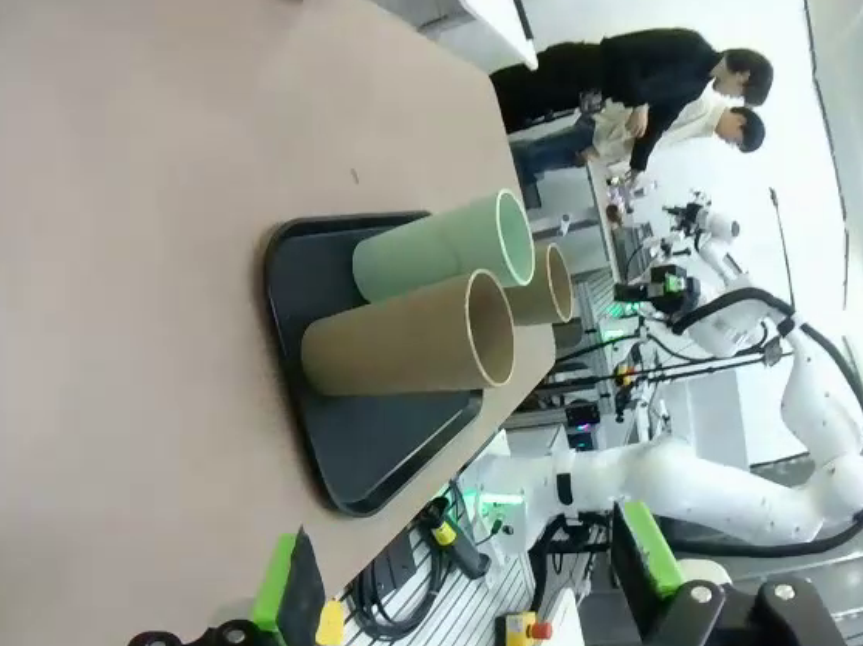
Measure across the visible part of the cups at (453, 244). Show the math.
True size ≈ 16.8 cm
Opposite edges: (352, 255), (531, 236)
Apparent size = √((531 − 352)² + (255 − 236)²) = 180 px
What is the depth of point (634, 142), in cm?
224.2
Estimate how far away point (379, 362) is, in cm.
39.8
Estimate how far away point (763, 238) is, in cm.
265.6
